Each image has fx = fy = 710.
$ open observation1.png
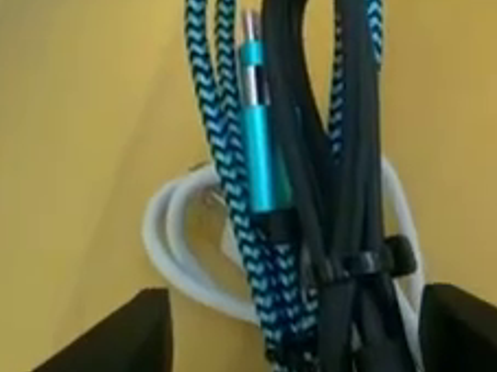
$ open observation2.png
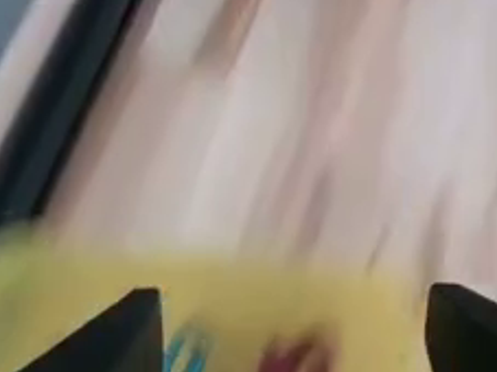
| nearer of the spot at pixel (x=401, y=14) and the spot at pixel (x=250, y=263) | the spot at pixel (x=250, y=263) |
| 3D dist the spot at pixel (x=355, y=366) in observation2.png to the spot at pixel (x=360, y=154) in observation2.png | 8.4 cm |
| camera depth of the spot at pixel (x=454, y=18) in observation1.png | 15.9 cm |
